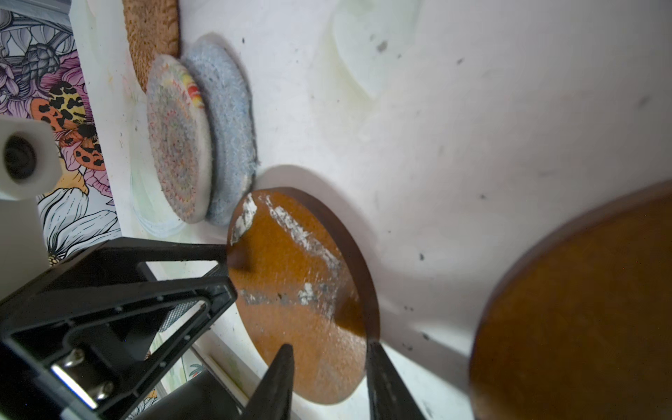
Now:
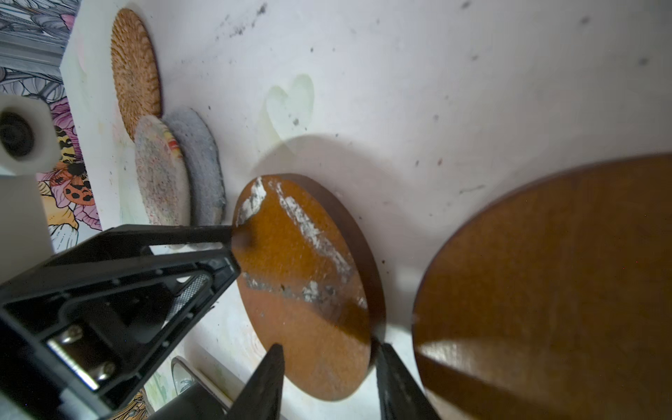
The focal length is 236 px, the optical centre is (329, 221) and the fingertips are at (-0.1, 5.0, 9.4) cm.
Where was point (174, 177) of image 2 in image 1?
[193, 134]
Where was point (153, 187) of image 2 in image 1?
[166, 148]
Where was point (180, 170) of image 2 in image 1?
[200, 124]
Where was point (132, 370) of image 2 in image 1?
[130, 390]
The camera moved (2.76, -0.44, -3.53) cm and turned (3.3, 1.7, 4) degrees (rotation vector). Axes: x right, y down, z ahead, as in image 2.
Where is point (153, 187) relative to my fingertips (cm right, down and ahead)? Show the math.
Match in image 1: (166, 148)
Lens distortion: small, but non-square pixels can throw off triangulation
Estimated depth ≈ 22.0 cm
Right of the camera ≈ -16.4 cm
Down from the camera ≈ -3.0 cm
From the fingertips = (right, down, depth) - fingertips = (-16.4, -3.0, 22.0) - (-0.1, 5.0, 9.4) = (-16.3, -8.0, 12.6) cm
Between the fingers? no
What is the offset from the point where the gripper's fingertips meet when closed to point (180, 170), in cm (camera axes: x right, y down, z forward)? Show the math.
Match in image 1: (200, 124)
Lens distortion: small, but non-square pixels can throw off triangulation
Estimated depth ≈ 17.6 cm
Right of the camera ≈ -11.1 cm
Down from the camera ≈ -3.6 cm
From the fingertips = (right, down, depth) - fingertips = (-11.1, -3.6, 17.6) - (-0.1, 5.0, 9.4) = (-11.0, -8.6, 8.2) cm
Between the fingers? no
